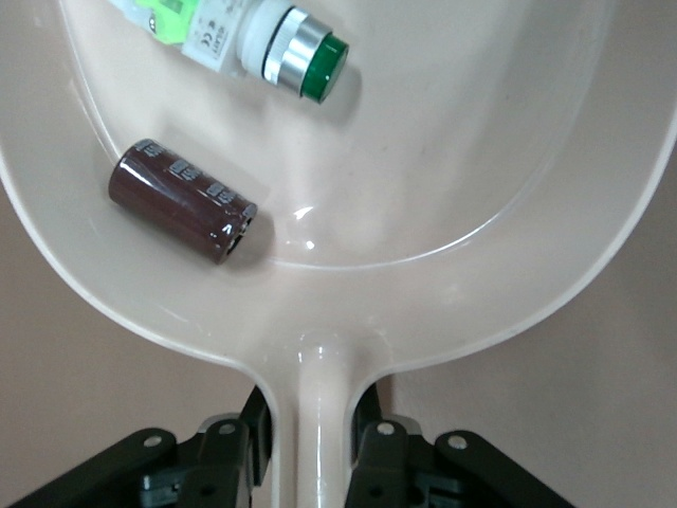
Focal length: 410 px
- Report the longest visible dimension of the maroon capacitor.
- 5.5 cm.
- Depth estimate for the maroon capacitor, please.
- I'd estimate 16.1 cm.
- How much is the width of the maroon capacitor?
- Somewhere near 2.8 cm.
